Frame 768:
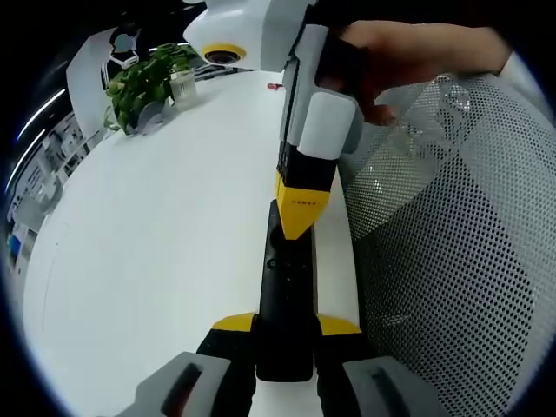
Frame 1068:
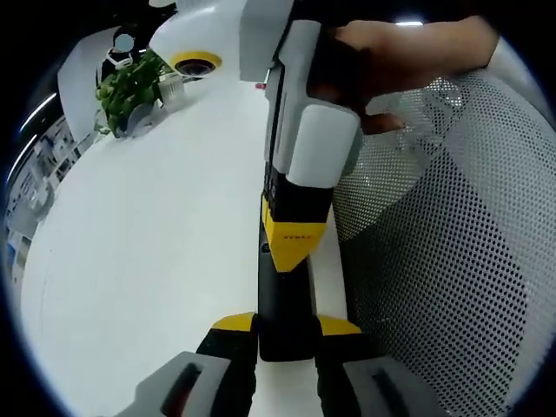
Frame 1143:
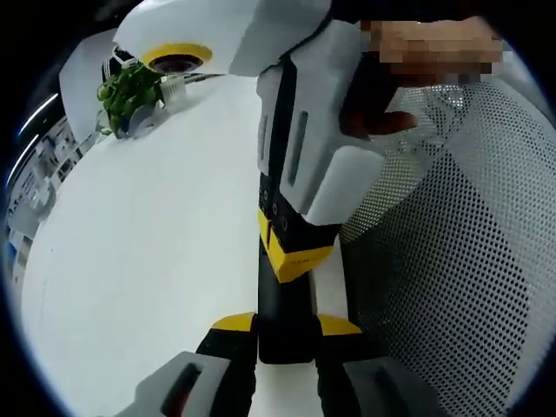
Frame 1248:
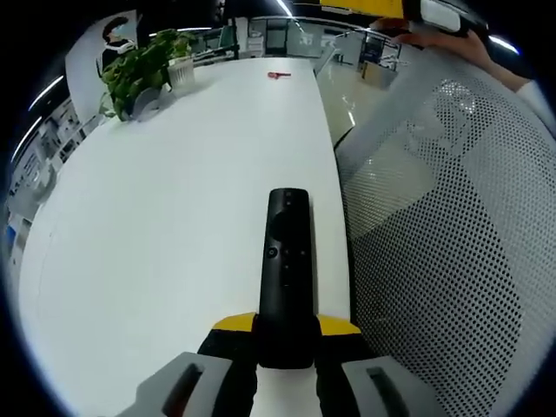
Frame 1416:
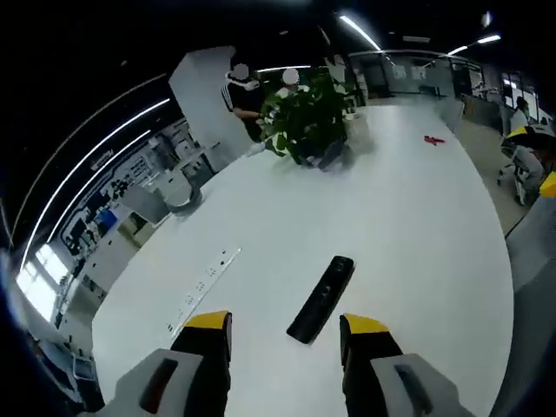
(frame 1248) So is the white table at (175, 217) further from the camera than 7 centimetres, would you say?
Yes
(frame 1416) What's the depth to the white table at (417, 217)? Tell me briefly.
Somewhere near 30.5 centimetres.
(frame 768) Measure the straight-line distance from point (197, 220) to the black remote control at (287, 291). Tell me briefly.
Close to 12.9 centimetres.
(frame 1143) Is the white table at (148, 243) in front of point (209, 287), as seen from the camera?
No
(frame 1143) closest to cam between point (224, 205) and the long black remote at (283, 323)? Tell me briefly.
The long black remote at (283, 323) sits closer.
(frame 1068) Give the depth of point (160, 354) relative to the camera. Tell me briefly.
That's 9.7 centimetres.
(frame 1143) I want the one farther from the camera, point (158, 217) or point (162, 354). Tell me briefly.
I'd go with point (158, 217).
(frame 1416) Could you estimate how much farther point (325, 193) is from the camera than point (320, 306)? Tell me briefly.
by 22.5 centimetres
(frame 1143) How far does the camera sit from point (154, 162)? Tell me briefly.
Maybe 26.0 centimetres.
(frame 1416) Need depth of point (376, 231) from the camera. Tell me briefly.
I'd estimate 32.4 centimetres.
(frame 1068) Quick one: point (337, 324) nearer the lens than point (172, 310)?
Yes
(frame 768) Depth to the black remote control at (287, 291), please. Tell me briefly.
The camera is 11.3 centimetres from the black remote control at (287, 291).
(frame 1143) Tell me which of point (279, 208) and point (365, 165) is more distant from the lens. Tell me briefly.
Point (279, 208) is the more distant one.
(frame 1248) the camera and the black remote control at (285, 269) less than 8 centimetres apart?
No
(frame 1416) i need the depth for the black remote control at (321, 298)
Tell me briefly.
It's roughly 25.5 centimetres from the lens.
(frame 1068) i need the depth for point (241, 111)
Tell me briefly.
Approximately 36.8 centimetres.
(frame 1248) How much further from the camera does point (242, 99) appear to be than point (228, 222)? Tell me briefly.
18.2 centimetres more distance.
